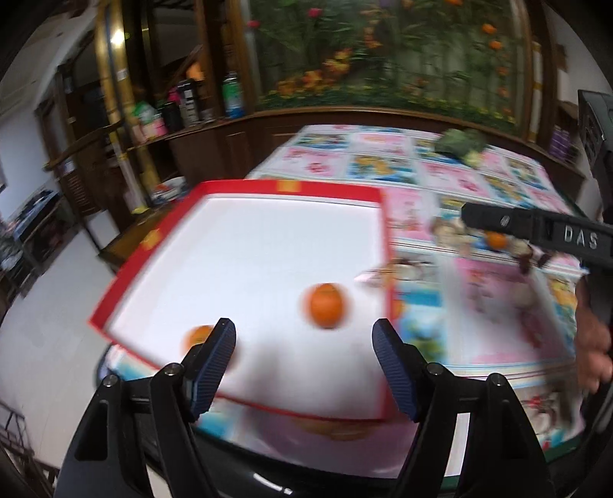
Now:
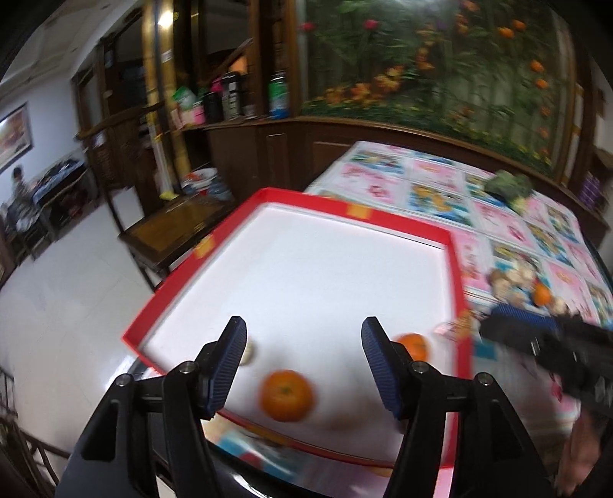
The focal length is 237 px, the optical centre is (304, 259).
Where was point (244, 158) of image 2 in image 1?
[208, 161]
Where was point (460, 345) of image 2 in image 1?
[387, 291]
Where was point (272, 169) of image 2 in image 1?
[237, 168]
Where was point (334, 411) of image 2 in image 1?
[258, 363]
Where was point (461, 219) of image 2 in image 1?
[404, 179]
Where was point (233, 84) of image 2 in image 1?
[189, 92]
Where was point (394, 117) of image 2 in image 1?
[348, 98]
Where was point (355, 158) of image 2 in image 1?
[300, 141]
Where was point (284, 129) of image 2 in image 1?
[243, 127]
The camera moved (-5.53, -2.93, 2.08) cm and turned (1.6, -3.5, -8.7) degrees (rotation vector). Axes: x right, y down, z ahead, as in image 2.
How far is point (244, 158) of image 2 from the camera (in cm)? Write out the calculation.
Same point in image 1: (208, 161)
Lens distortion: too large to triangulate
Depth by eye ≈ 140.6 cm
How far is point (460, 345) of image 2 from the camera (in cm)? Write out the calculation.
Same point in image 1: (387, 291)
Lens distortion: too large to triangulate
Depth by eye ≈ 15.5 cm
